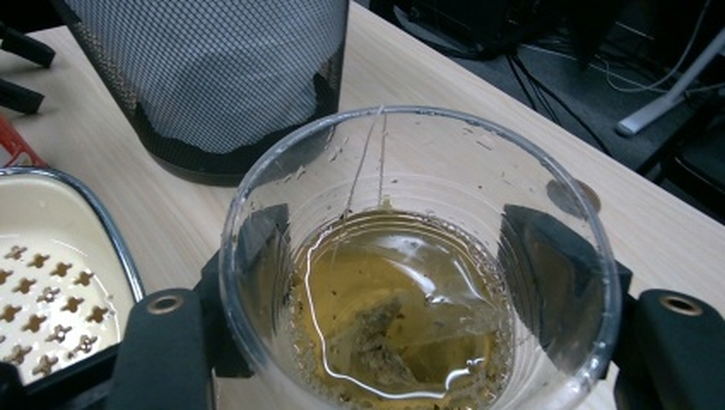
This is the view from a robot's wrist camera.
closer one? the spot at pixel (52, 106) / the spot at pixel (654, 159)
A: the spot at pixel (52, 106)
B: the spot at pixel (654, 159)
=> A
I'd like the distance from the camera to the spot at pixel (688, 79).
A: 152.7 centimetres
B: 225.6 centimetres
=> A
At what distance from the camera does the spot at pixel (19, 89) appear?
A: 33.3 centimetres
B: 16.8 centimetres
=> A
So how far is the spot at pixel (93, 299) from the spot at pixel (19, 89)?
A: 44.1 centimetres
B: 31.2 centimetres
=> B
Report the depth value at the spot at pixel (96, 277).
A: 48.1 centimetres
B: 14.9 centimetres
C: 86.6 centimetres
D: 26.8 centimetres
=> B
